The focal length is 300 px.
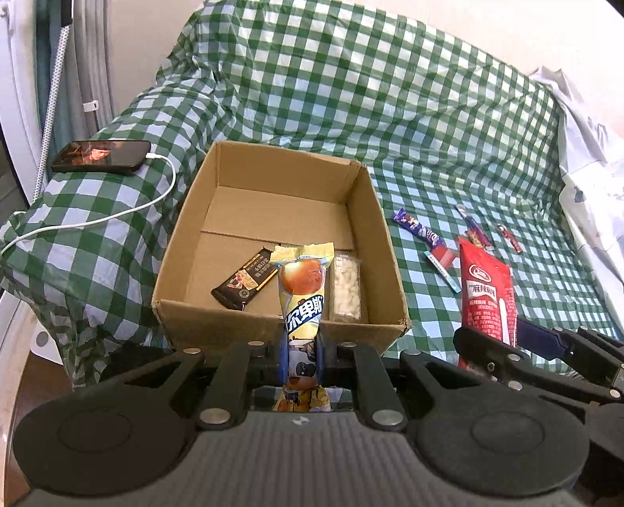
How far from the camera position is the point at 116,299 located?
0.285m

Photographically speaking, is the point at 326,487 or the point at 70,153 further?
the point at 70,153

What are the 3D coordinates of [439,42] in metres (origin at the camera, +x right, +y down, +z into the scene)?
(0.361, -0.591, 0.606)

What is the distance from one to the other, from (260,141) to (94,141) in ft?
1.439

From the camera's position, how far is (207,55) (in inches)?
23.81

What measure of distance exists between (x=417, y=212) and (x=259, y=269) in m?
0.437

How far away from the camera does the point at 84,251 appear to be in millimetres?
257

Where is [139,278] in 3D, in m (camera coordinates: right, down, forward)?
(-0.232, 0.032, 0.347)

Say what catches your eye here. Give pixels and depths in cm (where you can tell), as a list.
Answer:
- white cable (117, 215)
- open cardboard box (185, 248): 37.4 cm
- yellow cake packet (303, 288): 15.1 cm
- dark bar (246, 281): 40.3 cm
- phone (101, 156): 33.0 cm

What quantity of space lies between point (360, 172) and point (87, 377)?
1.903 feet

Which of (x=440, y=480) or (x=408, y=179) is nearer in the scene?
(x=440, y=480)

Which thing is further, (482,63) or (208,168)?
(482,63)

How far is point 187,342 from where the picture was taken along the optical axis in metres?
0.313

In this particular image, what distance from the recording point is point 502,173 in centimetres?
81.4

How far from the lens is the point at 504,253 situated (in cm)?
64.9

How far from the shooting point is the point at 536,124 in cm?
72.4

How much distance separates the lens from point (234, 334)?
30.0 cm

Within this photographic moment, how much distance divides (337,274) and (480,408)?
1.239 feet
